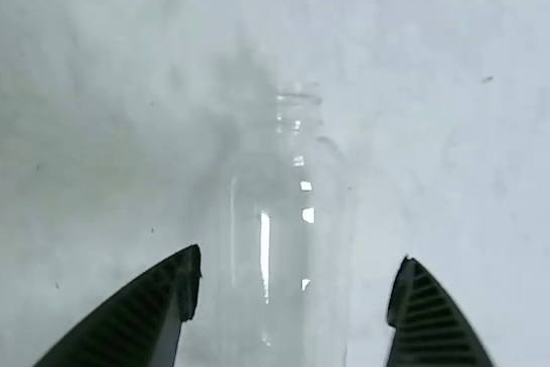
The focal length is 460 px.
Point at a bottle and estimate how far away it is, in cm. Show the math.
Position in the image: (285, 214)
Opposite edges: (222, 269), (346, 270)
Size in the image = sqrt((346 - 222)^2 + (270 - 269)^2) = 124 px
Real size ≈ 4.5 cm
Distance from the camera = focal length * real size / size in the image = 460 * 4.5 / 124 = 16.7 cm
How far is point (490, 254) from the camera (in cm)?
16.7
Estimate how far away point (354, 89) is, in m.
0.152
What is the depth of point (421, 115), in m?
0.154
